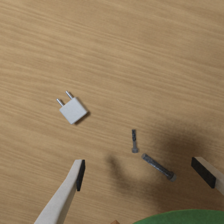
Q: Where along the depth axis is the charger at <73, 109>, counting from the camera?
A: About 0.220 metres
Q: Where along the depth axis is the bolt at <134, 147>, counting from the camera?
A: About 0.239 metres
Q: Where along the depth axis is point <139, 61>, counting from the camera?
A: About 0.224 metres
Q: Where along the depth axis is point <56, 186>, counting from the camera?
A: About 0.264 metres
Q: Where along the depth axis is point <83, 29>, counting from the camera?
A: About 0.217 metres
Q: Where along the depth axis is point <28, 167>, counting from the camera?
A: About 0.258 metres
